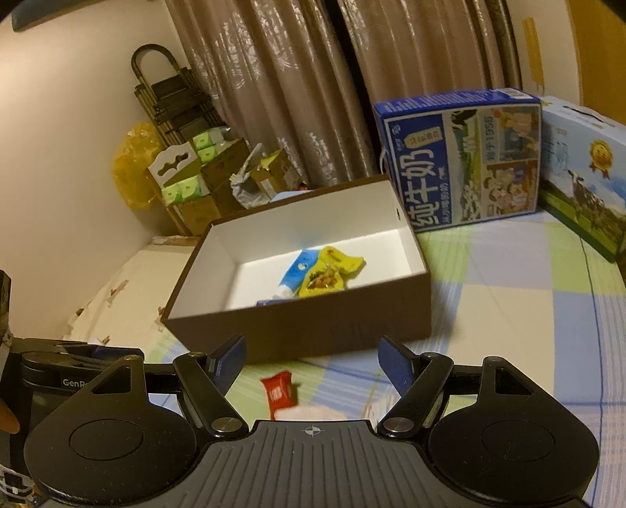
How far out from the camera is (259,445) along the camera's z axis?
0.05 meters

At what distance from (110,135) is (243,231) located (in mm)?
1501

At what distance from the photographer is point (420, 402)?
0.07 metres

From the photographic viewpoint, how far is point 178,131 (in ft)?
5.24

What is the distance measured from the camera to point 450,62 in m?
1.00

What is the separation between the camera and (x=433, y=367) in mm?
84

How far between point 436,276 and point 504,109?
0.956 feet

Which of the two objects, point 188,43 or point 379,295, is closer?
point 379,295

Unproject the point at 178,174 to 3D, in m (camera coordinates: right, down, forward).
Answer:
(-0.689, -0.489, 1.327)

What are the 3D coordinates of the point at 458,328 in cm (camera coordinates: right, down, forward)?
(19.1, 7.7, 34.5)

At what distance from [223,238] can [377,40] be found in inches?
48.75

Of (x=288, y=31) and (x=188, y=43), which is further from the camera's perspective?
(x=188, y=43)

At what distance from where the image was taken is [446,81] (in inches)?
42.34

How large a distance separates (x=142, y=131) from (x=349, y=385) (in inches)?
68.17

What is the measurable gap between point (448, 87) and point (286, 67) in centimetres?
87.7

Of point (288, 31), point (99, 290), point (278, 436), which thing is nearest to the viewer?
point (278, 436)

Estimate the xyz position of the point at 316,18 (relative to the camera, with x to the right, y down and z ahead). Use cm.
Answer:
(1.9, -125.2, 105.3)

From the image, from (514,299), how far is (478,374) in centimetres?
34.9

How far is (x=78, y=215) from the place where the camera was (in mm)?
1249

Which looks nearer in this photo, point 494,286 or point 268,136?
point 494,286

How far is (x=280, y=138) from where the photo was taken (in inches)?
67.78

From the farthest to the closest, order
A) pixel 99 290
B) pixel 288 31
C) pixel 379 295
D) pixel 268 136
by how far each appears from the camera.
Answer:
pixel 268 136 > pixel 99 290 > pixel 288 31 > pixel 379 295

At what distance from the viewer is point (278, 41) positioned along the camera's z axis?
1239mm
